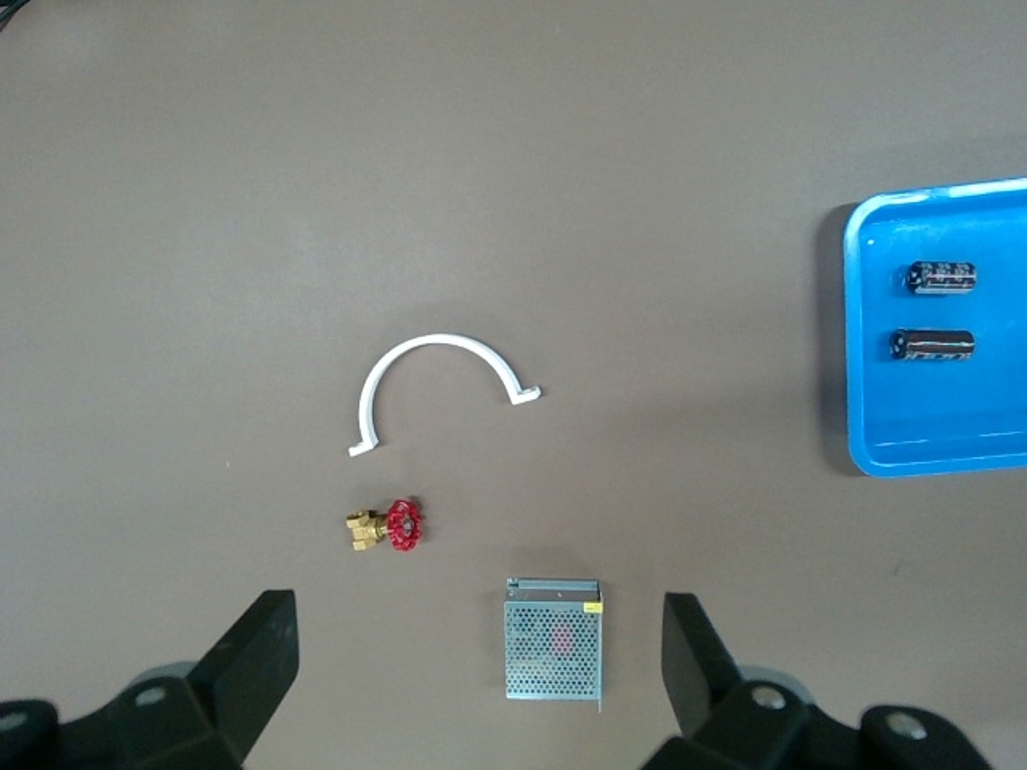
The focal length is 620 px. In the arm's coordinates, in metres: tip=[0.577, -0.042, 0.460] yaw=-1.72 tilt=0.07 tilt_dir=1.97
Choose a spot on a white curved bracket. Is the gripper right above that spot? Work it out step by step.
White curved bracket: at (519, 393)
Spot straight below the gripper: (534, 399)
Gap right in the image ≈ -0.014 m
Gap up in the image ≈ 0.006 m
Image right, in the arm's axes = (cos(yaw), sin(yaw)) = (cos(-1.72), sin(-1.72)) = (-0.149, -0.989)
Image up, in the arm's axes = (-sin(yaw), cos(yaw)) = (0.989, -0.149)
Move = gap right · image right + gap up · image up = -0.014 · (-0.149, -0.989) + 0.006 · (0.989, -0.149) = (0.008, 0.013) m
New position = tip + move = (0.577, -0.042) + (0.008, 0.013) = (0.585, -0.029) m
Distance to move = √(0.008² + 0.013²) = 0.015 m
Lined up (within 0.02 m)? 0.015 < 0.02, so yes
